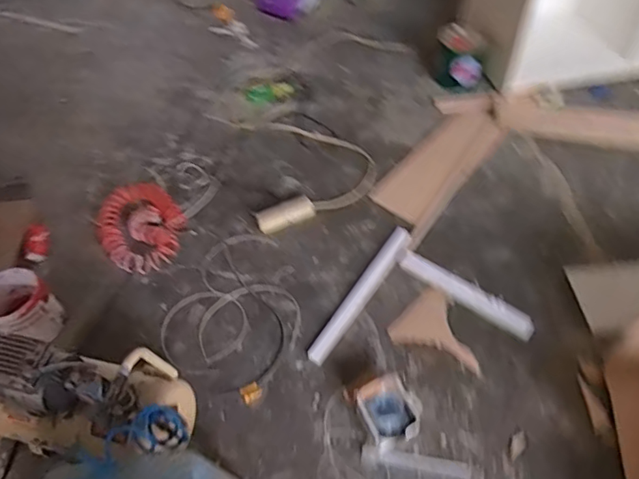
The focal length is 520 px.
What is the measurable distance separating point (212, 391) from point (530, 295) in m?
1.013

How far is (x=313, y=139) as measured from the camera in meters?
2.168

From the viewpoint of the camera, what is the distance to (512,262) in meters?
1.714

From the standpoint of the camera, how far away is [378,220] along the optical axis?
1877 mm

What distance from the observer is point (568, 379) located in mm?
1484

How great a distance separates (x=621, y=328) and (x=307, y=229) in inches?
39.43

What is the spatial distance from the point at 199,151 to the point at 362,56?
0.886 meters

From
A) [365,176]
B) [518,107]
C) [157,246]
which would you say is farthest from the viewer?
[518,107]

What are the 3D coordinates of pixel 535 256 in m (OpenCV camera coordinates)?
(0.709, 0.057, 1.724)

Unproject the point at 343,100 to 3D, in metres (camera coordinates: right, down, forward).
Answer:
(0.112, -0.647, 2.429)

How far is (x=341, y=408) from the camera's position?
1.444m

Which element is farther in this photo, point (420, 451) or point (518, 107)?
point (518, 107)

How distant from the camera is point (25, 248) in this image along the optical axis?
5.801 ft

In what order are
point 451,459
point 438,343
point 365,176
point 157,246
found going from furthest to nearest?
1. point 365,176
2. point 157,246
3. point 438,343
4. point 451,459

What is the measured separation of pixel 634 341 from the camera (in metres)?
1.400

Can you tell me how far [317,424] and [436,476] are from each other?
1.083 ft

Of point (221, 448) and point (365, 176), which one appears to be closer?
point (221, 448)

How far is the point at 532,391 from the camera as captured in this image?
1473 millimetres

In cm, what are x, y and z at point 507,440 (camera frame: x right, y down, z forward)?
(49.4, 53.1, 138.0)

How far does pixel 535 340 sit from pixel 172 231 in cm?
123.7

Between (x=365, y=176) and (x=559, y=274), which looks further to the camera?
(x=365, y=176)

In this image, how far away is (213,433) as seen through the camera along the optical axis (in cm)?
143.2

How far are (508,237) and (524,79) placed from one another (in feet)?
2.769
